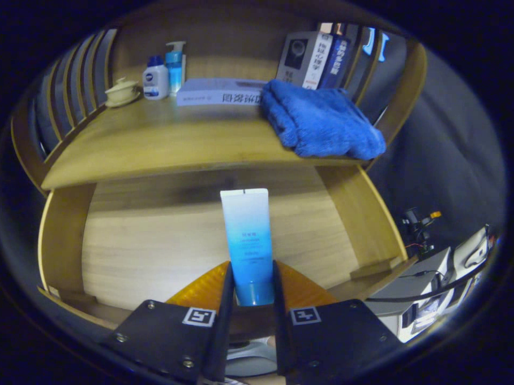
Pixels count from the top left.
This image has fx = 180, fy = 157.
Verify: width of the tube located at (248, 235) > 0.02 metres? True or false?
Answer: True
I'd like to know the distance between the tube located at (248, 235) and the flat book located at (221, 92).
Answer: 28.2 centimetres
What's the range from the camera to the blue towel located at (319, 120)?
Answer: 17.2 centimetres
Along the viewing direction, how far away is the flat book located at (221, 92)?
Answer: 25.1 centimetres
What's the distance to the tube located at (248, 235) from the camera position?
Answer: 13.1 centimetres
